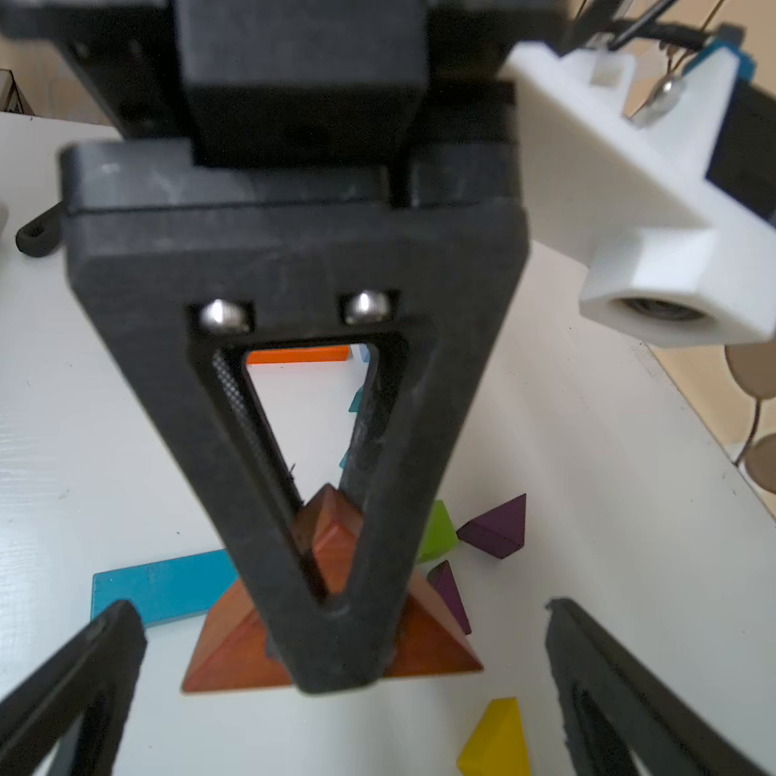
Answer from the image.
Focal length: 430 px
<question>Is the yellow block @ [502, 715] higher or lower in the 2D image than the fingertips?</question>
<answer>The yellow block @ [502, 715] is lower in the 2D image.</answer>
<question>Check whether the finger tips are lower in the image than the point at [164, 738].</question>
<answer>No.</answer>
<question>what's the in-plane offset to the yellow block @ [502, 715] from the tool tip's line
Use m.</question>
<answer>Just 0.096 m right and 0.192 m down.</answer>
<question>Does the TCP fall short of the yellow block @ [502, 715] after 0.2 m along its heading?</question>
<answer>no</answer>
